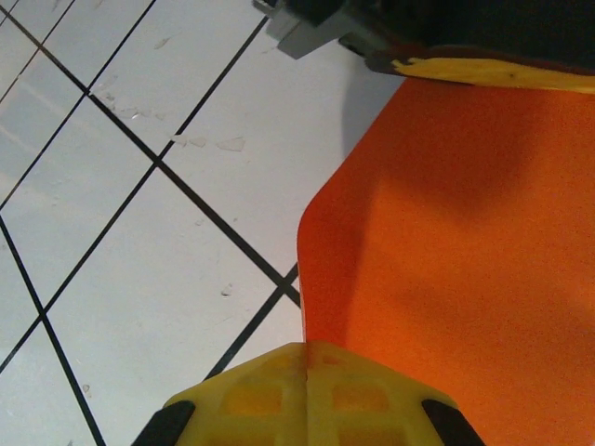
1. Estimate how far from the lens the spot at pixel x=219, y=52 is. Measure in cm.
Close to 19 centimeters.
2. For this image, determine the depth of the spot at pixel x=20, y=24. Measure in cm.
Somewhere near 32 centimeters.
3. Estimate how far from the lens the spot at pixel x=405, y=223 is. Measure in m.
It's 0.12 meters away.
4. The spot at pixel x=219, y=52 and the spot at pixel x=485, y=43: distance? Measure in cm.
Best guess: 15 centimeters.
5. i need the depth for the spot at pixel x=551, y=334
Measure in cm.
Maybe 9 centimeters.
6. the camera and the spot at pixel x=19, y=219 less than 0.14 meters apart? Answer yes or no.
No
